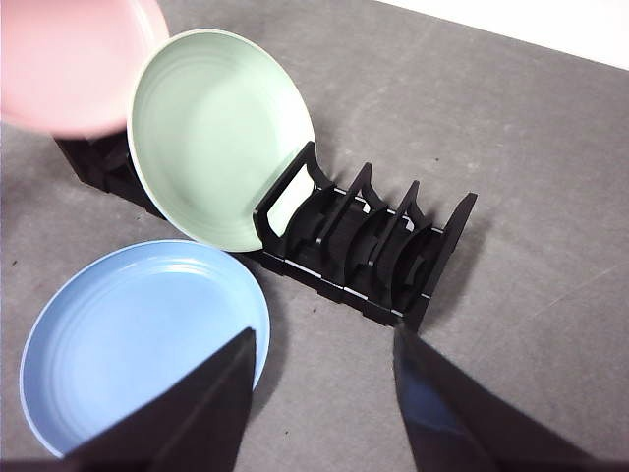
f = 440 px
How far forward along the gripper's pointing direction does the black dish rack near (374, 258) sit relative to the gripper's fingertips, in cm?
21.6 centimeters.
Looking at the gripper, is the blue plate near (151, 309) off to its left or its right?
Left.
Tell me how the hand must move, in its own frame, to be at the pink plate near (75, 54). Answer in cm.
24.2 centimeters left, then 7.9 centimeters up, then 36.6 centimeters forward.
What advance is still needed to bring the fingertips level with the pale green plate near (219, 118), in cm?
33.5 centimeters.
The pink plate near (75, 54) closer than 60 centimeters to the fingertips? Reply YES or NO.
YES.
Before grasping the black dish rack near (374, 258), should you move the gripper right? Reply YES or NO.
YES.
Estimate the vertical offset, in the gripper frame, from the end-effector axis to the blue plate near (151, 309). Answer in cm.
13.6 centimeters down.
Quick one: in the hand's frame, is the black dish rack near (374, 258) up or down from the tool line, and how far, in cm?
7.2 centimeters down.
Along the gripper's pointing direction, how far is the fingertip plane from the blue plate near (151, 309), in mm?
246 millimeters.
